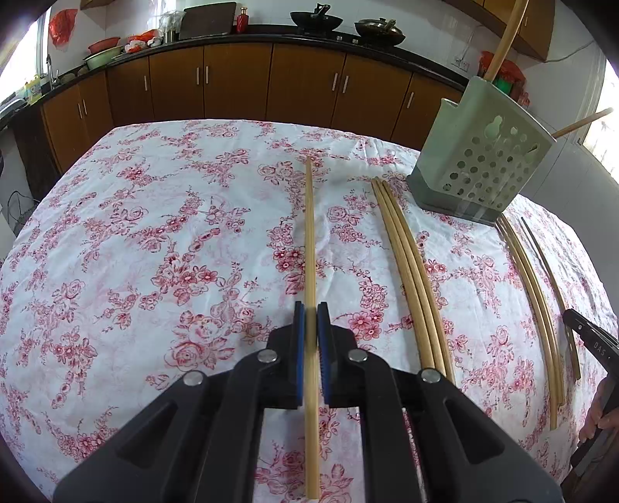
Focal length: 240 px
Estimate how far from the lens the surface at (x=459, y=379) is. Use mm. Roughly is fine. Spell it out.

one hundred sixteen millimetres

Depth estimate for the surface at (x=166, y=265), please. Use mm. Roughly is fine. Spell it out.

one hundred thirty-six millimetres

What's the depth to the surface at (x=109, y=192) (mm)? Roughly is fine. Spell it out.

one hundred seventy millimetres

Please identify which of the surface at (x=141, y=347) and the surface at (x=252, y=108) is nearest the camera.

the surface at (x=141, y=347)

